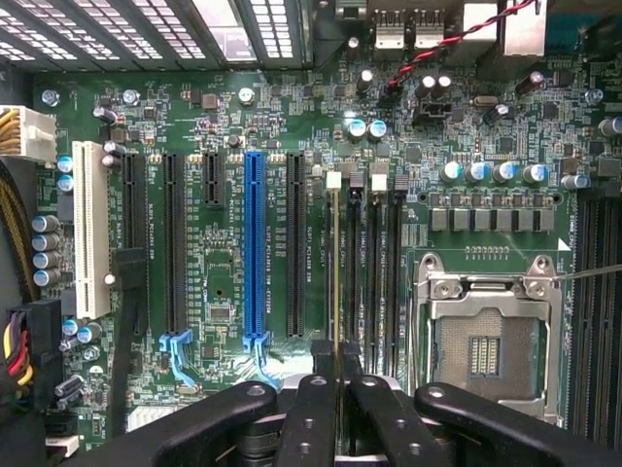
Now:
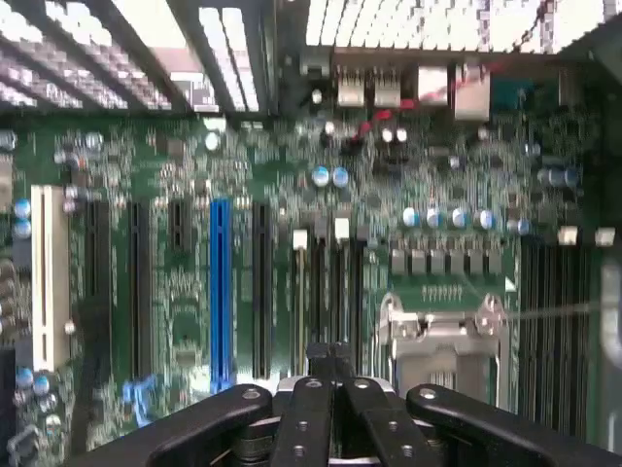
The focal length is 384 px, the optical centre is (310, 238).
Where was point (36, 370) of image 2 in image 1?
[79, 318]
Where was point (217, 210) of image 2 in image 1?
[251, 163]
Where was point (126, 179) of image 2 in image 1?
[162, 134]
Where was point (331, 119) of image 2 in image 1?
[369, 67]
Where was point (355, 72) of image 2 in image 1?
[394, 12]
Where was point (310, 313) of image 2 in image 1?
[345, 271]
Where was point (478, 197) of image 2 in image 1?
[529, 150]
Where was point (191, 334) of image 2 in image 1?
[225, 289]
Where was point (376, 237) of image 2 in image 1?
[416, 193]
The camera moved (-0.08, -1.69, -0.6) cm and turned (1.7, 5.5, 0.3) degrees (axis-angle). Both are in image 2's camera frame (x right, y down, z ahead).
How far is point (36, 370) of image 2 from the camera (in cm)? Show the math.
In image 1: (79, 318)
Lens distortion: small
With the camera's turn undone = (79, 318) rotated by (-1.7, -5.5, -0.3) degrees = (24, 337)
Shift in y = 337 − 370 = -33 px
Pixels from centre = 337 − 238 = 99 px
Depth = (focal length × move down − pixels from centre × move ahead) ÷ shift = (384 × (-1.69) − 99 × (-0.6)) ÷ (-33) = (-648.96 − (-59.4)) ÷ (-33) = -589.56 ÷ (-33) = 17.9 cm
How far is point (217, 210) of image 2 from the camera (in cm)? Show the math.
In image 1: (251, 163)
Lens distortion: small
With the camera's turn undone = (251, 163) rotated by (-1.7, -5.5, -0.3) degrees = (213, 174)
Shift in y = 174 − 210 = -36 px
Pixels from centre = 174 − 238 = -64 px
Depth = (focal length × move down − pixels from centre × move ahead) ÷ shift = (384 × (-1.69) − (-64) × (-0.6)) ÷ (-36) = (-648.96 − 38.4) ÷ (-36) = -687.36 ÷ (-36) = 19.1 cm
